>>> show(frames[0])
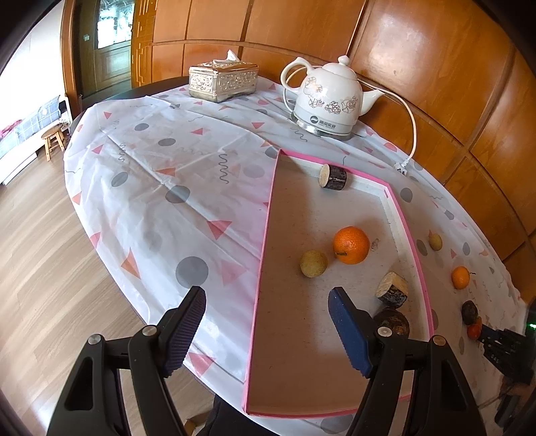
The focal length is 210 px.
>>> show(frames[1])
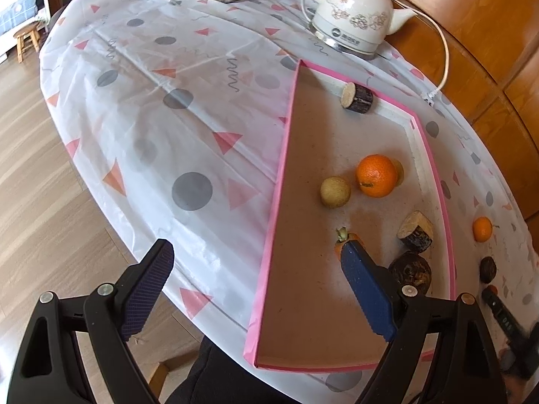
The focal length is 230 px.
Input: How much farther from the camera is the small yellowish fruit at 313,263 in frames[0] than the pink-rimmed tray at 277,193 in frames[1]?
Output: 3 centimetres
